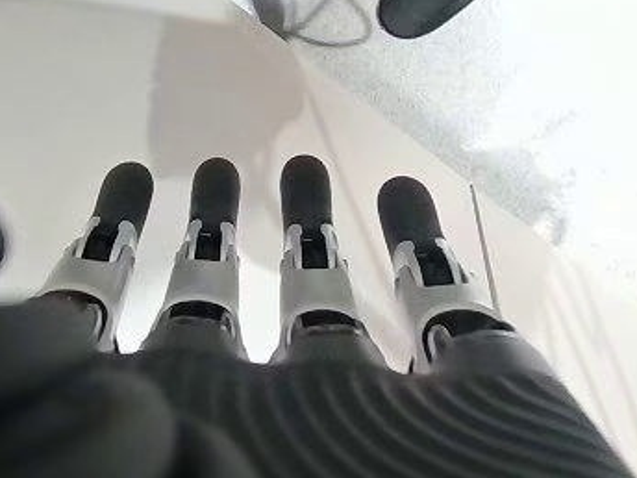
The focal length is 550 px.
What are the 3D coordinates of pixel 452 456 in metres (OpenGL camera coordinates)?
(0.014, -0.023, -0.065)

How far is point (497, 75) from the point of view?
550mm

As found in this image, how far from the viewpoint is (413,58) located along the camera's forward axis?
21.68 inches

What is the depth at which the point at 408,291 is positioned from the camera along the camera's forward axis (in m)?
0.110

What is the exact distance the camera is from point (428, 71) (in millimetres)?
555

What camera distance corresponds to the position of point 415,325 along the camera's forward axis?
10.2cm

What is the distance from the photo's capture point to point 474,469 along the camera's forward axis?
6.5 centimetres

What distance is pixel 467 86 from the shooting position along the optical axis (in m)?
0.557

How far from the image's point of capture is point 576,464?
0.068m

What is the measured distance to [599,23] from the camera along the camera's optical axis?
1.714 ft
